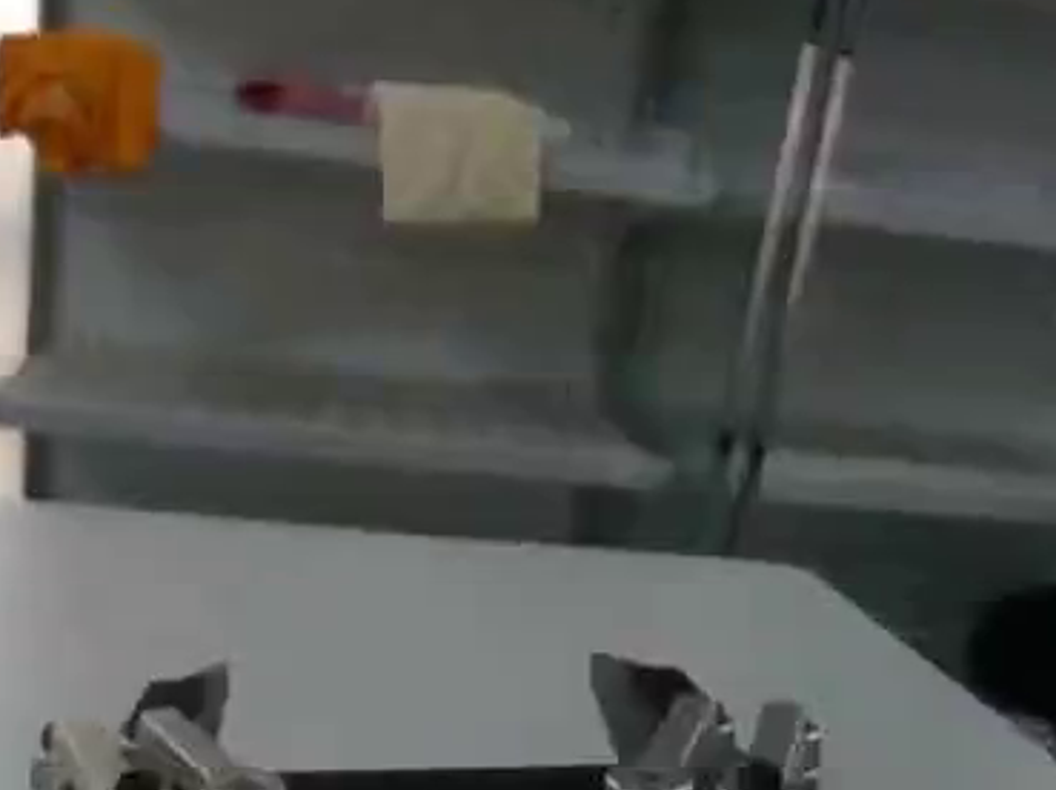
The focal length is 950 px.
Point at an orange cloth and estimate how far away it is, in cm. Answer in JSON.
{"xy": [75, 75], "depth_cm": 104.2}
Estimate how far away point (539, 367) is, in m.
1.562
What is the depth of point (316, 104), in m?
1.190
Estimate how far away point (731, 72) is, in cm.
118.4
